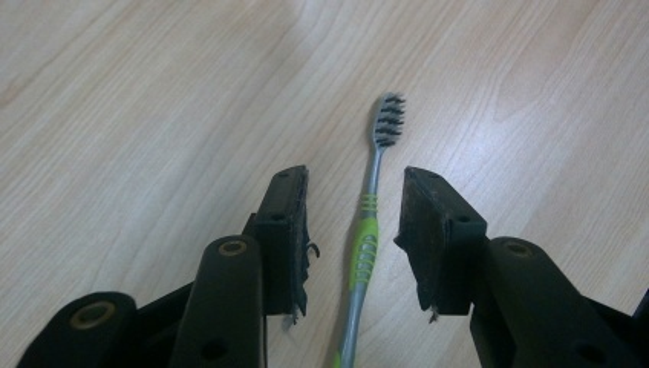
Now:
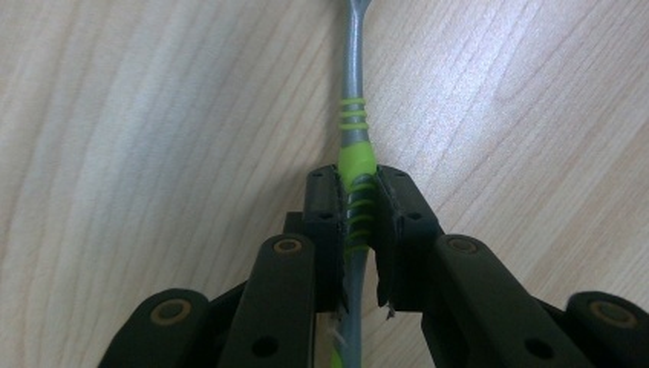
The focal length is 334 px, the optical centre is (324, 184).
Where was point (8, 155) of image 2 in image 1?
[149, 208]
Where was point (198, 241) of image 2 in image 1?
hidden
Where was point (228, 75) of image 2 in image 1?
hidden
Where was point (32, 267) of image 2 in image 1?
[142, 282]
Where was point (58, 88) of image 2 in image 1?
[189, 173]
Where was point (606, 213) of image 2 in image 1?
hidden
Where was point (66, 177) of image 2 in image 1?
[180, 225]
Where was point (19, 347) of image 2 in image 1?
hidden
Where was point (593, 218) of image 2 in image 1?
hidden
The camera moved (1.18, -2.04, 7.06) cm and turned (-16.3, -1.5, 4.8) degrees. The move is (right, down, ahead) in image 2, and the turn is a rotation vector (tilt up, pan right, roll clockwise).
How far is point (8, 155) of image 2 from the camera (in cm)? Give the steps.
Match in image 1: (149, 208)
Lens distortion: small
Corrected for the turn = (149, 208) rotated by (16.3, 1.5, -4.8) degrees = (156, 127)
Parallax in x = 156 - 8 = 148 px
Pixels from centre = 156 - 324 = -168 px
Depth = (focal length * move right - pixels from centre * move ahead) / parallax = (334 * 1.18 - (-168) * 7.06) / 148 = (394.12 - (-1186.08)) / 148 = 1580.2 / 148 = 10.7 cm
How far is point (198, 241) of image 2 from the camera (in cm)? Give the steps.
Match in image 1: hidden, so can't triangulate
Depth by eye: about 11.3 cm
